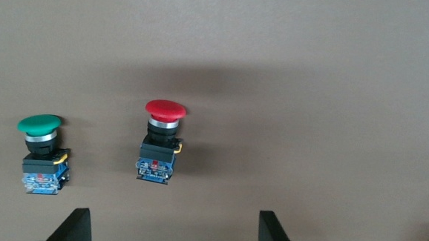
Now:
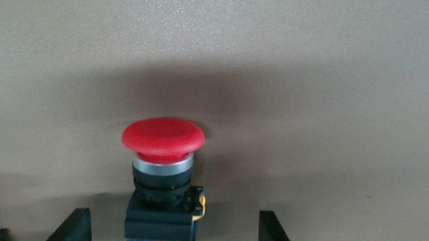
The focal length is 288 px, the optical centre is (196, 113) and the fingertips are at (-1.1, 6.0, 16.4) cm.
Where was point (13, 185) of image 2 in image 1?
[79, 125]
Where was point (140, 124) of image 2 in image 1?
[155, 102]
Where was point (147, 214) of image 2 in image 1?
[151, 146]
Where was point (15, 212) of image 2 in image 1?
[77, 140]
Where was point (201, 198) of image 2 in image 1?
[179, 144]
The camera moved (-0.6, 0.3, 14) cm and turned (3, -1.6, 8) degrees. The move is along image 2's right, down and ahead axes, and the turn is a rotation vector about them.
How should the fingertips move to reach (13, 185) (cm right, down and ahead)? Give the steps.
In image 1: (79, 125)
Lens distortion: small
Corrected for the turn = (79, 125) rotated by (-3, 1.6, -8) degrees = (92, 155)
Shift in x = 92 - 13 = 79 px
Pixels from centre = 92 - 196 = -104 px
Depth = (focal length × move right - pixels from centre × move ahead) / shift = (288 × (-0.6) - (-104) × 14) / 79 = (-172.8 - (-1456)) / 79 = 1283.2 / 79 = 16.2 cm
Right of the camera ≈ -10.4 cm
Down from the camera ≈ 4.2 cm
From the fingertips = (right, down, depth) - fingertips = (-10.4, 4.2, 16.2) - (-1.1, 6.0, 16.4) = (-9.3, -1.8, -0.2) cm
Between the fingers? no
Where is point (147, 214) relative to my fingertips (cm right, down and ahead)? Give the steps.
In image 1: (151, 146)
Lens distortion: small
Corrected for the turn = (151, 146) rotated by (-3, 1.6, -8) degrees = (165, 167)
Shift in y = 167 - 214 = -47 px
Pixels from centre = 167 - 113 = 54 px
Depth = (focal length × move down - pixels from centre × move ahead) / shift = (288 × 0.3 - 54 × 14) / (-47) = (86.4 - 756) / (-47) = -669.6 / (-47) = 14.2 cm
Right of the camera = (x - centre x) × depth / focal length = (147 - 196) × 14.2 / 288 = -2.4 cm
Down from the camera = (y - centre y) × depth / focal length = (214 - 113) × 14.2 / 288 = 5.0 cm
From the fingertips = (right, down, depth) - fingertips = (-2.4, 5.0, 14.2) - (-1.1, 6.0, 16.4) = (-1.3, -1.0, -2.2) cm
Between the fingers? maybe
